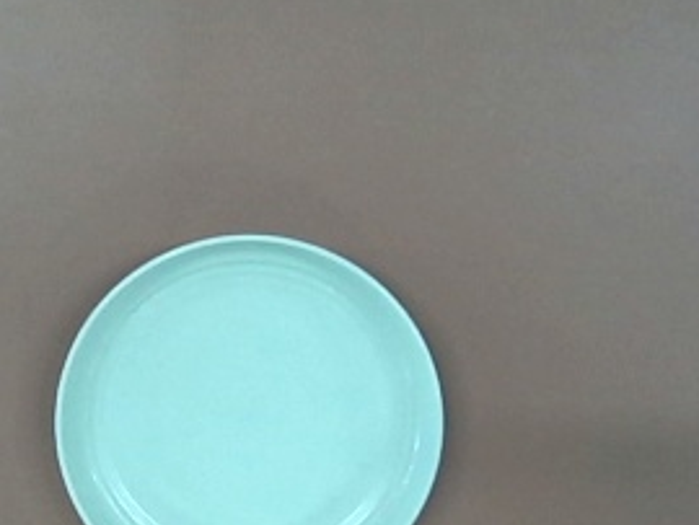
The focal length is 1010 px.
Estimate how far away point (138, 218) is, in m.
0.52
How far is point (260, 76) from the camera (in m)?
0.50
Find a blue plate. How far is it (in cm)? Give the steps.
Pixel: (252, 407)
Edge pixels: (55, 424), (441, 424)
Apparent size = 441 − 55 = 386 px
Real size ≈ 19.8 cm
Depth = focal length × real size ÷ apparent size = 1010 × 19.8 ÷ 386 = 51.8 cm
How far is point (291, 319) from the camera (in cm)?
51.7
